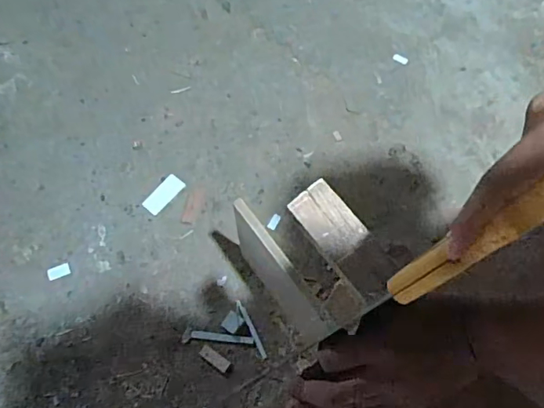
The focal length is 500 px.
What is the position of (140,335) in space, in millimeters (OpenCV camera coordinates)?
(-298, 298, 1139)

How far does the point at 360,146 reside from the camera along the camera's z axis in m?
1.336

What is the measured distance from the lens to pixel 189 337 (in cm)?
114.0

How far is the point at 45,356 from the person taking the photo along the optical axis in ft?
3.706

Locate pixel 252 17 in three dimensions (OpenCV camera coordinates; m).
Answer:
(-0.057, -0.533, 1.439)

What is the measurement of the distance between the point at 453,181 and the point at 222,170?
1.933 feet

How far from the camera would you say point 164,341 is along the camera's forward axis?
3.719 feet

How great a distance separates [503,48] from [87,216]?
1.211m

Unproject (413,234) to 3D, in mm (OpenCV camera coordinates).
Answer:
(344, 75, 1222)

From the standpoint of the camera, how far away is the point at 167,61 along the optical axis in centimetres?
138.4

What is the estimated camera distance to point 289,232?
4.083 ft

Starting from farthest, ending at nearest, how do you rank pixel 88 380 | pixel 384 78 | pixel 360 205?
pixel 384 78, pixel 360 205, pixel 88 380

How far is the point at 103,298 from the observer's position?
1177mm

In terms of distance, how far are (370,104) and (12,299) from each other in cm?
102.5

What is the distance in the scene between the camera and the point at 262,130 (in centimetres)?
134.5

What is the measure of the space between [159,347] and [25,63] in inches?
33.80

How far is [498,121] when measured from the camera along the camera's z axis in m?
1.337

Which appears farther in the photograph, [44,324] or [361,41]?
[361,41]

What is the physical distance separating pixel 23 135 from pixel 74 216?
0.926 ft

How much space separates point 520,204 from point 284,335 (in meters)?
0.930

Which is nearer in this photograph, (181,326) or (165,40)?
(181,326)

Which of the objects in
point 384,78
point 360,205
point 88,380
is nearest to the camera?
point 88,380

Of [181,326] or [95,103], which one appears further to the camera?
[95,103]
